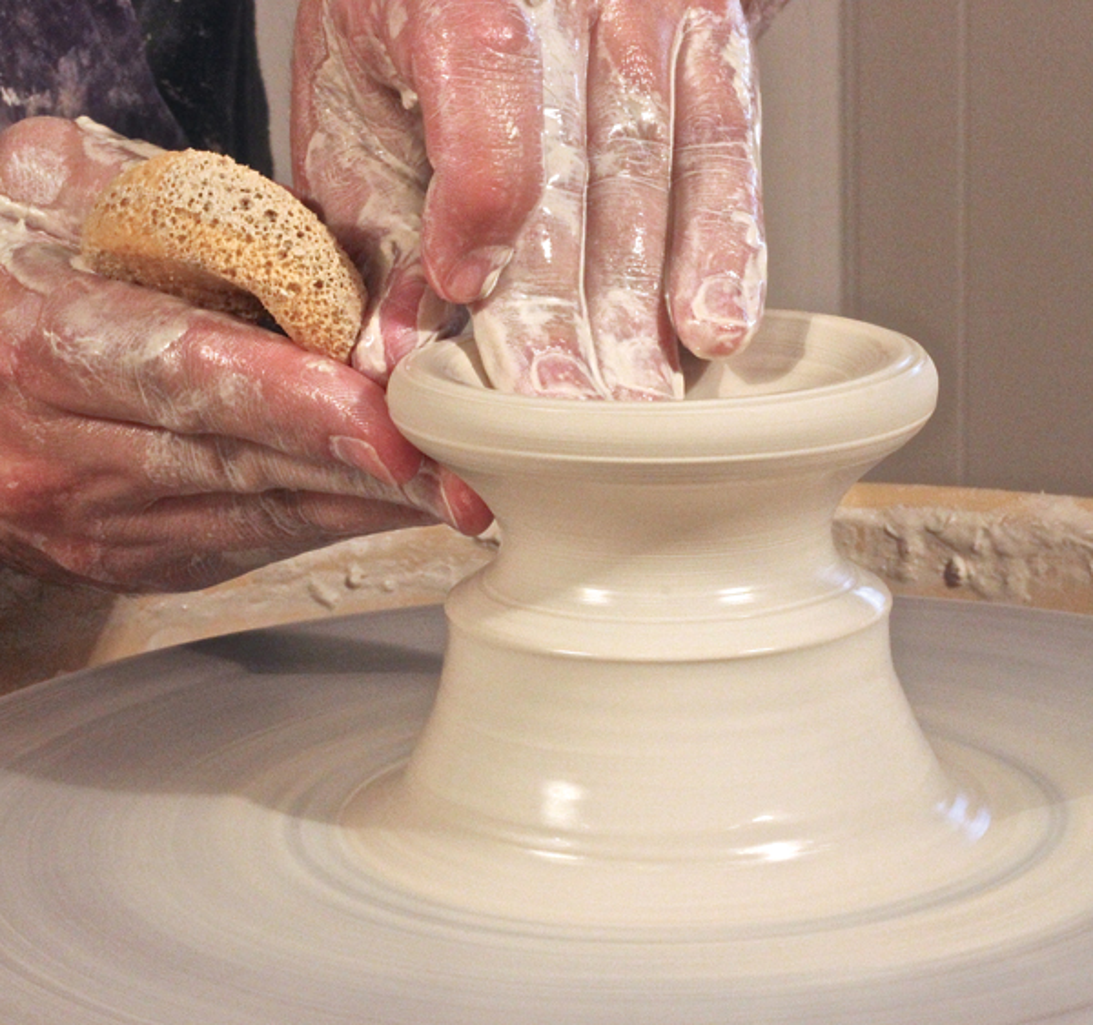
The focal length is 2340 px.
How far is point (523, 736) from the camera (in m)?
0.459
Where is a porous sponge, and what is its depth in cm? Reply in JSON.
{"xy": [228, 248], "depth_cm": 50.9}
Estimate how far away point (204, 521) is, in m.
0.610
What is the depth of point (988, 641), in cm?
59.0
